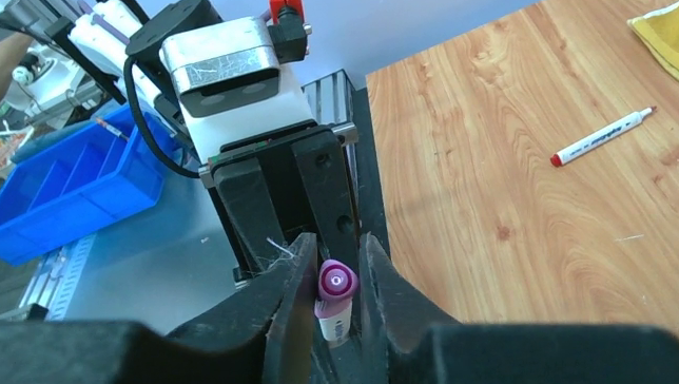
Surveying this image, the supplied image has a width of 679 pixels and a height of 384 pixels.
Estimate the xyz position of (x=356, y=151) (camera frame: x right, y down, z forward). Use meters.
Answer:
(0.024, -0.054, 0.602)

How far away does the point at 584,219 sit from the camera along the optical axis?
400 millimetres

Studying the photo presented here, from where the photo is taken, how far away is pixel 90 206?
71.4 cm

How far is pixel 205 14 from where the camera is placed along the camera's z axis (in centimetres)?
25.1

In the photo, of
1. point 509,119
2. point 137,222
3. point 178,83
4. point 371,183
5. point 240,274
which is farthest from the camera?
point 137,222

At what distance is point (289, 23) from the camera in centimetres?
19.1

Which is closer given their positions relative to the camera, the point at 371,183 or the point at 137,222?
the point at 371,183

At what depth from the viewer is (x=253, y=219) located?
0.21m

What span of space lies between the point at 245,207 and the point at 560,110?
408 mm

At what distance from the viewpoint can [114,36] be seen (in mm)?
421

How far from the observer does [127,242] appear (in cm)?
71.0

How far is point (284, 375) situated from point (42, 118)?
1.42 meters

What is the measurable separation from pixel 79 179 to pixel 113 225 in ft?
0.42

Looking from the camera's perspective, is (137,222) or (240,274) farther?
(137,222)

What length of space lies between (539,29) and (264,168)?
0.51m

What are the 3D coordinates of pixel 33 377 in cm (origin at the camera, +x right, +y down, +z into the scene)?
(-2.1, 1.3, 3.2)

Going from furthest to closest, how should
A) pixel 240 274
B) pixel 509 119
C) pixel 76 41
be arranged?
pixel 509 119
pixel 76 41
pixel 240 274

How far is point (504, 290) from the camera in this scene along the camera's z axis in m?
0.40

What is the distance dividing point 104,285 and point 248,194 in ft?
1.86

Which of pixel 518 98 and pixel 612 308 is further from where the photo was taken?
pixel 518 98

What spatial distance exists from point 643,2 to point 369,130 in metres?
0.37

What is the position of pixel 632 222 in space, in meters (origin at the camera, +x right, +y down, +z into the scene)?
(0.252, 0.026, 0.378)

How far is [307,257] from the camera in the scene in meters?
0.12
